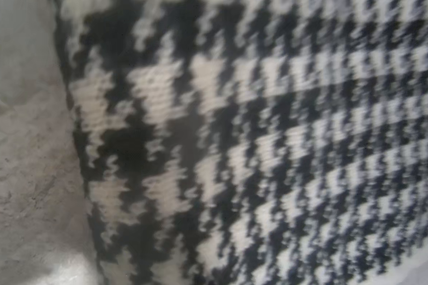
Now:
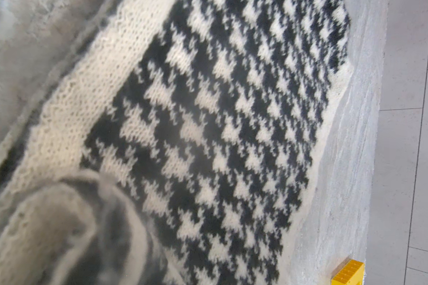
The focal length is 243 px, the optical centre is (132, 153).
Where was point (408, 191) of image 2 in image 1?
out of view
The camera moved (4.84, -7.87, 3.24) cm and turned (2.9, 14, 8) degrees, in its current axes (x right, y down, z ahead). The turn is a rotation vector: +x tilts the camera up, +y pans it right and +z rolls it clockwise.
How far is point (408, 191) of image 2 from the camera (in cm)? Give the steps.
Same point in image 1: out of view, so can't triangulate
Estimated depth ≈ 46.5 cm
